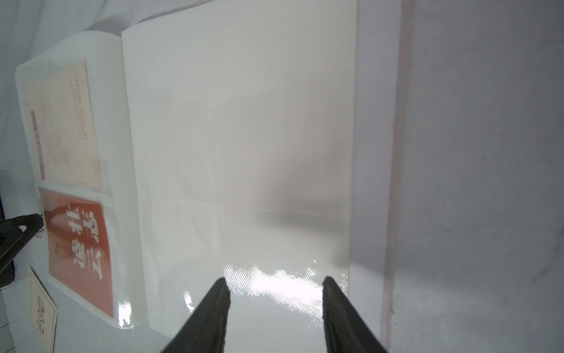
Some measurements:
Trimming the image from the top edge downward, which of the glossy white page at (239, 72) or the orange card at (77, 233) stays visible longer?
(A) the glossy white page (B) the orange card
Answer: B
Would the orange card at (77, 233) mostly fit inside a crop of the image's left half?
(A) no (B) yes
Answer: B
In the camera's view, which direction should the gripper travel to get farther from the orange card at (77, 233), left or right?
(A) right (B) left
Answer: A
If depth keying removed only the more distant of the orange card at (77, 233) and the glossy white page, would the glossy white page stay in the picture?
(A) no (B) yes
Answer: B
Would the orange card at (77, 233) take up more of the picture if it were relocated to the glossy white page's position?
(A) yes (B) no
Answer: A
